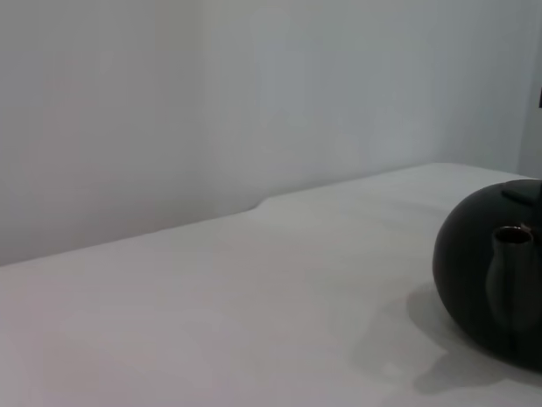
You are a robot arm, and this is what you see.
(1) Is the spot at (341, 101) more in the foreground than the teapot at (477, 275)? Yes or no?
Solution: no
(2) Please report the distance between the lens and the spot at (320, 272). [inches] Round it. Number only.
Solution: 17
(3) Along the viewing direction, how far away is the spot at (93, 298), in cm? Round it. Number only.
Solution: 40
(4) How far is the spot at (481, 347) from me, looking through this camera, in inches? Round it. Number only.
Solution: 13
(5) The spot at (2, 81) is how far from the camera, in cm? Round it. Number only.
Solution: 41
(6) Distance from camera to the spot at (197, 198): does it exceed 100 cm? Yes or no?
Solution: no
